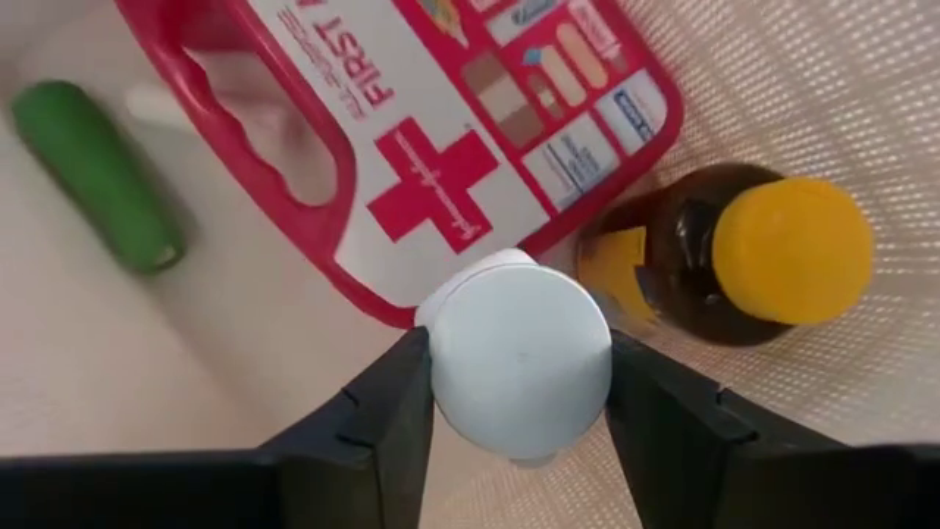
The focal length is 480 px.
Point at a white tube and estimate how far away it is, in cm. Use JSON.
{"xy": [519, 357], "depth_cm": 9.7}
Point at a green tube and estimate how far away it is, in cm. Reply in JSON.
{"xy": [96, 177], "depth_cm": 22.5}
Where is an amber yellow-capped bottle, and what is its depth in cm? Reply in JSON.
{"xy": [764, 257], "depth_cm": 14.6}
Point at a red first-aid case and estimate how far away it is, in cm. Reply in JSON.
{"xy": [441, 132], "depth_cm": 18.2}
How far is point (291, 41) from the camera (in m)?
0.18
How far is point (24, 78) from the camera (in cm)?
23.7
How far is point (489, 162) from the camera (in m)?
0.18
